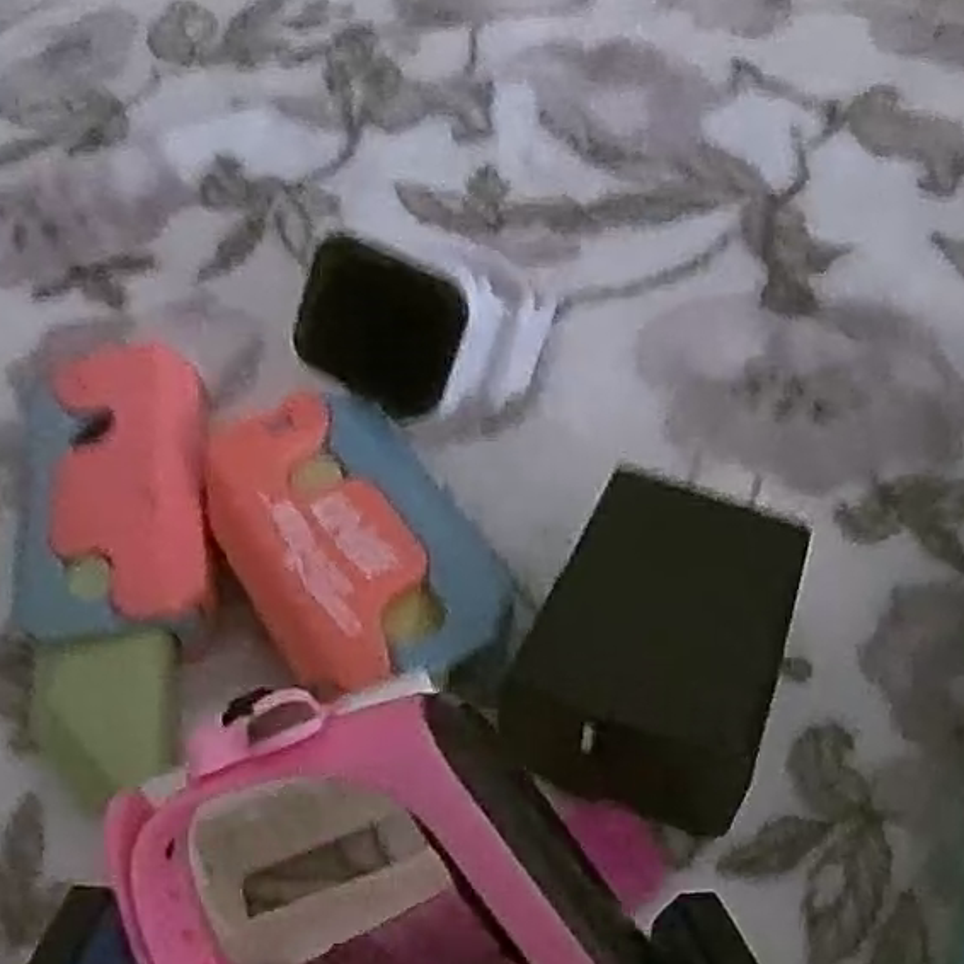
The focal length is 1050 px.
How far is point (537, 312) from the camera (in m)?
0.203
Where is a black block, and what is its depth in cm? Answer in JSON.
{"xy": [641, 680], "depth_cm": 15.9}
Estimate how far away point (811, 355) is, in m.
0.215
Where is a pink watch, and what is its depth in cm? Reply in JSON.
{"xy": [406, 741], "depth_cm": 10.7}
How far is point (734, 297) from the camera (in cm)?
22.7
